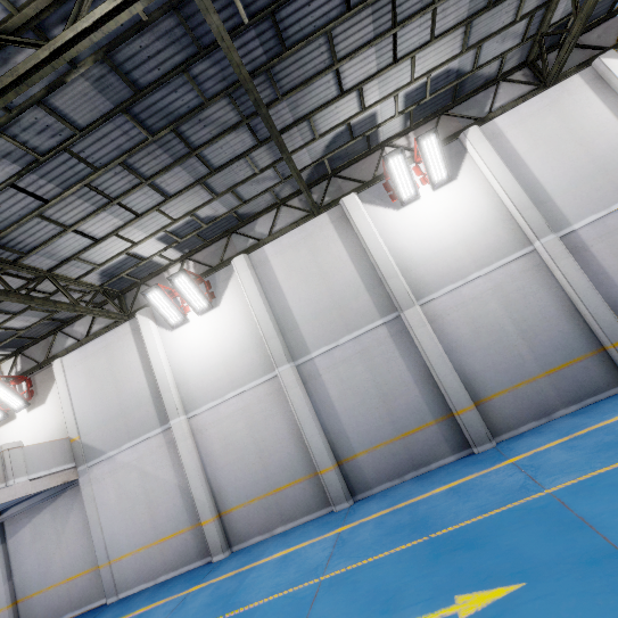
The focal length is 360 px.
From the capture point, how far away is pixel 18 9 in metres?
4.97

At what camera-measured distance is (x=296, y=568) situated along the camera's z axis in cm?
736

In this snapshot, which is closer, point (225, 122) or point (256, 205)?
point (225, 122)

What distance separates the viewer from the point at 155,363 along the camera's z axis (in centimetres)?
1193

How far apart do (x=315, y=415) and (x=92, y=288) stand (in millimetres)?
8276

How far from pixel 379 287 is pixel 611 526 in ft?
24.0

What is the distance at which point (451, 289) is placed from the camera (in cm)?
1027

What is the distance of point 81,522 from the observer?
12.1 m

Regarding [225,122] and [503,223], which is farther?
[503,223]

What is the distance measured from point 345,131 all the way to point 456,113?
372 cm

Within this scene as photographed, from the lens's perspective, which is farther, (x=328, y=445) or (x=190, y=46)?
(x=328, y=445)

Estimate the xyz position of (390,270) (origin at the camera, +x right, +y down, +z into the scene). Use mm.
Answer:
(2367, -1126, 10534)

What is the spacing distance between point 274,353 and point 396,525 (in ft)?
18.0

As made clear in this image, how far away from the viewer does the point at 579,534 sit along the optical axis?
14.7 ft

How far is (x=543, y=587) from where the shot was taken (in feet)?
12.8

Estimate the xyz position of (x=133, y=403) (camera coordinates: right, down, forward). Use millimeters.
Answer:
(-5842, 3139, 12147)

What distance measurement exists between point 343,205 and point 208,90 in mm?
5164

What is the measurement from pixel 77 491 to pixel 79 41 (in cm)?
1324

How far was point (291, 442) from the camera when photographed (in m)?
10.7

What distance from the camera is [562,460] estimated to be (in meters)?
6.69

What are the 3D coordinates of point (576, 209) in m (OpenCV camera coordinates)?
(7.19, -2.67, 9.81)

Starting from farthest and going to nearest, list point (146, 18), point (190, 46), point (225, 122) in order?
point (225, 122), point (190, 46), point (146, 18)

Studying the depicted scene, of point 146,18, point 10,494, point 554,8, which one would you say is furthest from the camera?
point 10,494
